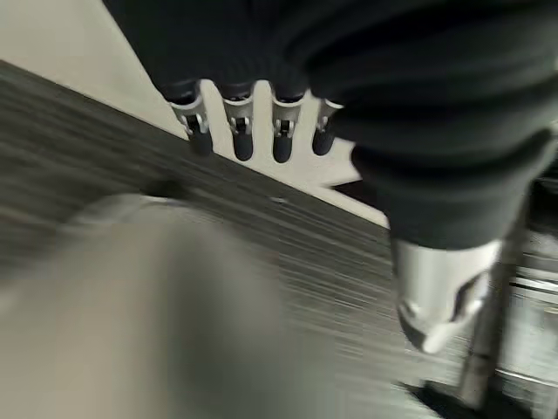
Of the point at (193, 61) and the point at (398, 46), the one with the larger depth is the point at (193, 61).
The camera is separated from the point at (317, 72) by 0.061 meters.
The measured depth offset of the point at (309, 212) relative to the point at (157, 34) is 0.659 meters.
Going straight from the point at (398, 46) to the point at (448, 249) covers 0.043 meters.
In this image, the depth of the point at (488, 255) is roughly 0.062 meters.
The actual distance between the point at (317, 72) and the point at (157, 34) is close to 0.040 meters.
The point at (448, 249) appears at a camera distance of 0.061 meters.
